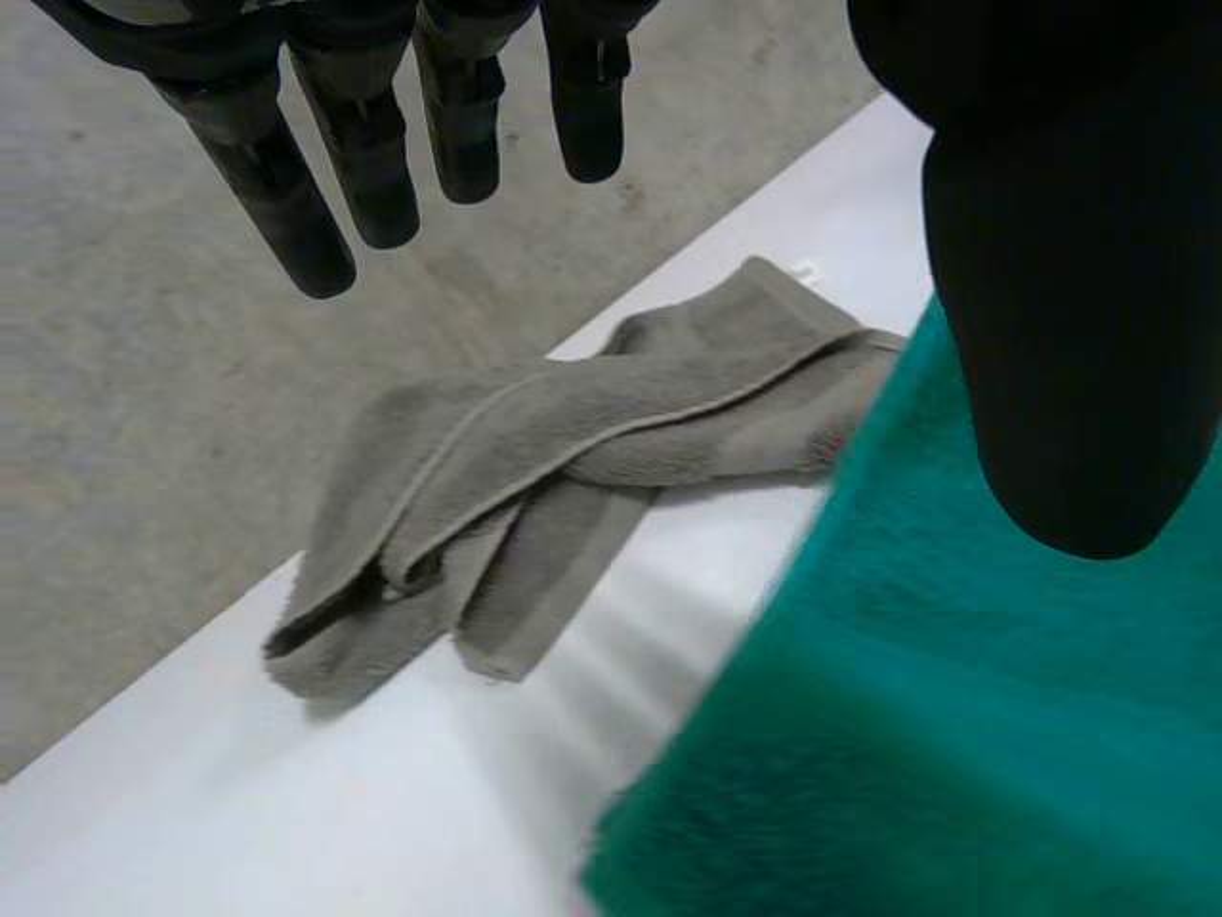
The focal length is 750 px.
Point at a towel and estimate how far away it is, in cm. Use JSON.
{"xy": [482, 501], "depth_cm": 36.2}
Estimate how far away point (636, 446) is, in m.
0.349
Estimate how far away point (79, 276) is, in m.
0.491
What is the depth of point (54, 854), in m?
0.400
